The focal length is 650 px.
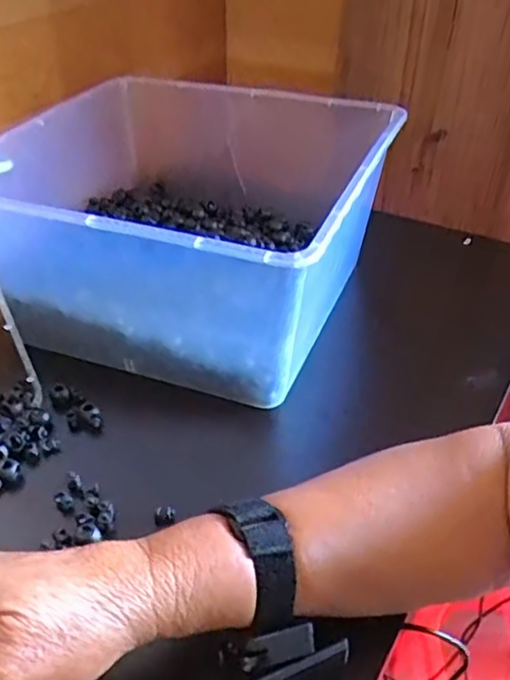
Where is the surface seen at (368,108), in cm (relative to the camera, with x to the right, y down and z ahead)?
(10.3, -20.9, 60.3)

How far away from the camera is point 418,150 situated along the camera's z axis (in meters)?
0.747

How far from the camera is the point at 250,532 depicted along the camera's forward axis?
0.953ft

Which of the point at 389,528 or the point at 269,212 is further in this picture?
the point at 269,212

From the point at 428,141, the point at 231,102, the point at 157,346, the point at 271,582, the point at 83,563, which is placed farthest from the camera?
the point at 428,141

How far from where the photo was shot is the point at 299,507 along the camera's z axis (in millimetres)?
311

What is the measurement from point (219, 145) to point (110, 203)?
0.408 ft

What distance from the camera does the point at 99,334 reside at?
501 millimetres

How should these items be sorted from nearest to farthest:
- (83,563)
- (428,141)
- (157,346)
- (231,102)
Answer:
(83,563)
(157,346)
(231,102)
(428,141)

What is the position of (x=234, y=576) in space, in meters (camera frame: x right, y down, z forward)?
(-0.009, 0.104, 0.277)

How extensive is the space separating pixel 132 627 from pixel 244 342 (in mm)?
234

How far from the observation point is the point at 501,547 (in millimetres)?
322

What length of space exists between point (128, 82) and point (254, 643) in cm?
55.4

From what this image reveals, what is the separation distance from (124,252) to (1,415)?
150mm

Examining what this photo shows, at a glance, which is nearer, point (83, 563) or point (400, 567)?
point (83, 563)

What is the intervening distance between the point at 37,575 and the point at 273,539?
104 mm

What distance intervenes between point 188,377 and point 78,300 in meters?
0.101

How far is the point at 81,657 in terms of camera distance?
0.785 feet

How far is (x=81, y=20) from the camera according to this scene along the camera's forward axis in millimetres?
680

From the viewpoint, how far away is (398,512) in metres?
0.314

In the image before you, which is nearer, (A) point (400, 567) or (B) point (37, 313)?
(A) point (400, 567)

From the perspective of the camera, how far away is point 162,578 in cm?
26.6

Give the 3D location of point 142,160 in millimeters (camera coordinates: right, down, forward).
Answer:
(-120, -191, 701)
